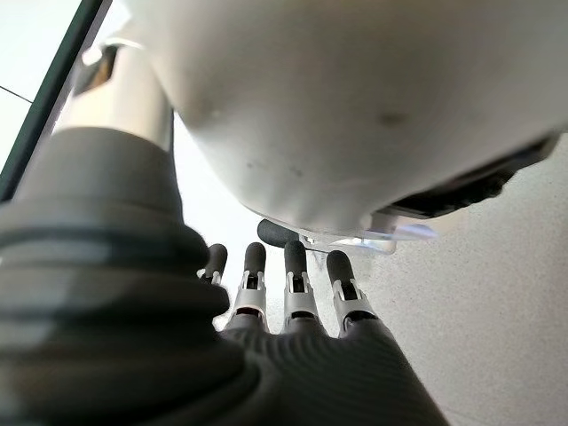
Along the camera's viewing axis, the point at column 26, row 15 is 556 millimetres out.
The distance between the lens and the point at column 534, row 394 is 541 millimetres.
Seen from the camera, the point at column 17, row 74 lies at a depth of 575 millimetres.
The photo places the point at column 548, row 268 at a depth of 564 millimetres.
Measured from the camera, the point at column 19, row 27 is 551 millimetres away.
